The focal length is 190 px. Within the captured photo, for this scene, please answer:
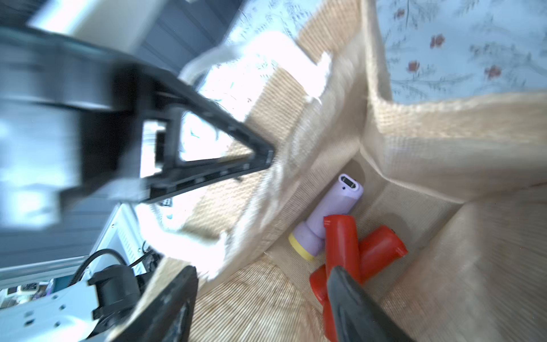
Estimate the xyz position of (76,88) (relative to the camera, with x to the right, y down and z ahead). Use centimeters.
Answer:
(-6.1, -2.4, 6.2)

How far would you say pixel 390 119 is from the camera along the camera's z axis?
0.08 m

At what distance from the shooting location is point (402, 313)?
0.18 metres

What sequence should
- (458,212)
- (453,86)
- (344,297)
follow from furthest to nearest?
(453,86)
(458,212)
(344,297)

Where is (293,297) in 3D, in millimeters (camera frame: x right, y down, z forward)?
(31, 131, 209)

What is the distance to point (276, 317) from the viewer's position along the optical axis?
173 millimetres

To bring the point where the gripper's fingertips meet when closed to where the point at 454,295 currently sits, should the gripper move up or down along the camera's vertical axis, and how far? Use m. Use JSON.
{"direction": "down", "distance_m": 0.037}

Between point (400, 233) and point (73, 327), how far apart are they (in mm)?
443

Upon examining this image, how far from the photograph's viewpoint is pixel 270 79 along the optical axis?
0.11 m

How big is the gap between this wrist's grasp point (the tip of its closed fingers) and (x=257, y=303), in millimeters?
106

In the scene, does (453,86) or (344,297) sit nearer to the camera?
(344,297)

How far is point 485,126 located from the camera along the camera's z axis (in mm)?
69

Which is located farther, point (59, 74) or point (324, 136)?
point (324, 136)

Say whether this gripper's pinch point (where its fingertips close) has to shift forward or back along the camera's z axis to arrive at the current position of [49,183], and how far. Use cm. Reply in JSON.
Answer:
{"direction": "back", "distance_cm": 3.3}

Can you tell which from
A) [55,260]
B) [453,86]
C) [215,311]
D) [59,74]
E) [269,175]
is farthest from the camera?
[55,260]

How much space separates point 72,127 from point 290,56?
101 mm

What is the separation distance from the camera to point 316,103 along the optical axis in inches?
4.94

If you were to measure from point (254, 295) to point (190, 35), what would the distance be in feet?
1.77

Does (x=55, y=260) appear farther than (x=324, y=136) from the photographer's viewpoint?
Yes

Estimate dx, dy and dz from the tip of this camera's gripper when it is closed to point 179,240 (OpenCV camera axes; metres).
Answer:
(-0.049, -0.012, 0.013)

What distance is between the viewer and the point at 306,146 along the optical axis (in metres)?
0.14

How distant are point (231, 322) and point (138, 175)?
0.424 ft

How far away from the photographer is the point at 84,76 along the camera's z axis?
6.4 centimetres

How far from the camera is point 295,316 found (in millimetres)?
185

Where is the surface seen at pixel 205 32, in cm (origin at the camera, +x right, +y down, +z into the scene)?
(-15.4, -32.6, 49.4)

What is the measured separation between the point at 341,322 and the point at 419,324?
123mm

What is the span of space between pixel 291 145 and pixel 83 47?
0.10 m
